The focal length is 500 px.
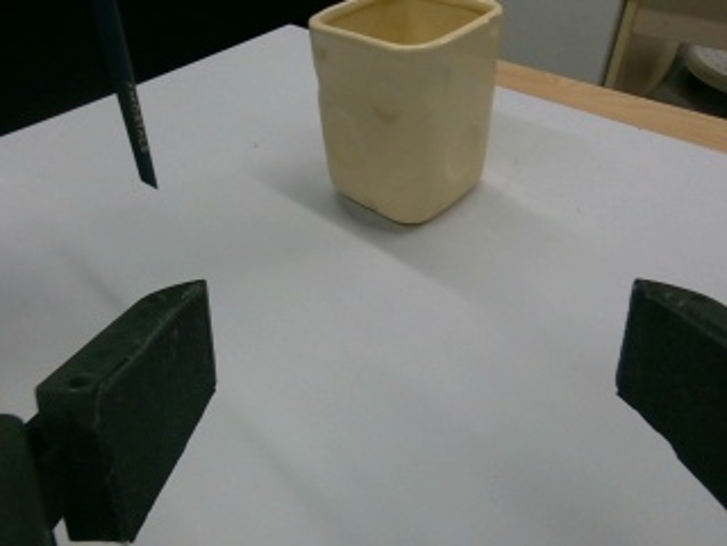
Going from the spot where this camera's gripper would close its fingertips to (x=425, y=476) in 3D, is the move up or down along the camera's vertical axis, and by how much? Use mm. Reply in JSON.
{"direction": "down", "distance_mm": 73}

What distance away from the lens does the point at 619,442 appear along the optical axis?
197 mm

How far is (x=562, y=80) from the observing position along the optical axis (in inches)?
18.70

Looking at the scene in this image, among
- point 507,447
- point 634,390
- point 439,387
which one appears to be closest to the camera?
point 634,390

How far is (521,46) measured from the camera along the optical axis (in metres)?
1.42

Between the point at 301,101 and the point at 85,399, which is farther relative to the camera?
the point at 301,101

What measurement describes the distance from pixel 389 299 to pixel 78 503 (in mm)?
203

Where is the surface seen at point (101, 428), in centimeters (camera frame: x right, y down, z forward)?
(-3.3, 2.0, 6.2)

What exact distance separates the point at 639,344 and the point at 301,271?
207 mm

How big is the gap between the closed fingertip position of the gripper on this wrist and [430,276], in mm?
160

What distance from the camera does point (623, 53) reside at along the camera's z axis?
128.3 centimetres

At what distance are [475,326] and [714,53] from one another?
186.4cm

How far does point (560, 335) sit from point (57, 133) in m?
0.43

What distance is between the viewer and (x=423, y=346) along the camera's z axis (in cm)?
23.6

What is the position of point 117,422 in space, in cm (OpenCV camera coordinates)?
(-3.2, 2.0, 6.5)

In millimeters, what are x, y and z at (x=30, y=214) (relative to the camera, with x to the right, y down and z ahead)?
(-226, -39, 336)

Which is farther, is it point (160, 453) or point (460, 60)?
point (460, 60)

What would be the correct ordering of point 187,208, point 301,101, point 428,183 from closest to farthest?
point 428,183, point 187,208, point 301,101

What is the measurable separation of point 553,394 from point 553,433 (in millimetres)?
19

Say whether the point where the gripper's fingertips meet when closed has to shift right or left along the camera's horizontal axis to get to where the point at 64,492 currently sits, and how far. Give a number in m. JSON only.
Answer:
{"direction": "left", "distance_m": 0.049}

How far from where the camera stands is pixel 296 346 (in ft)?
0.79

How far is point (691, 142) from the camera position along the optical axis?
381 millimetres

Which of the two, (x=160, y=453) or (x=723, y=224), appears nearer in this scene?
(x=160, y=453)

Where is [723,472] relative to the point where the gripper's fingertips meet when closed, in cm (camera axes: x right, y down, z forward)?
(4.4, 2.4, -3.8)

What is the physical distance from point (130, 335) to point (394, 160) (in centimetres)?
20.8

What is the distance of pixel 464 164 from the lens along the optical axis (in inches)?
11.39

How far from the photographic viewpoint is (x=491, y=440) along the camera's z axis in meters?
0.20
